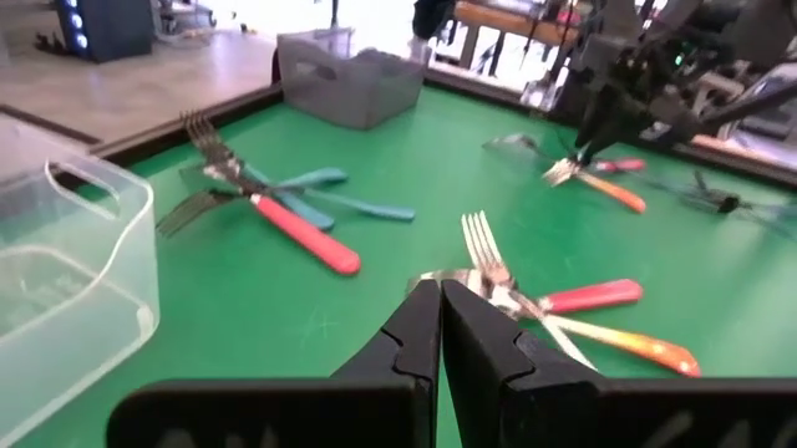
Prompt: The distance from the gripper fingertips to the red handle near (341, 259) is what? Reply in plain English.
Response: The red handle near (341, 259) is 0.183 m away.

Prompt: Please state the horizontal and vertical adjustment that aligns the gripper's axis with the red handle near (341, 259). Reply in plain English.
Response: Move the gripper 0.053 m to the left and 0.063 m down.

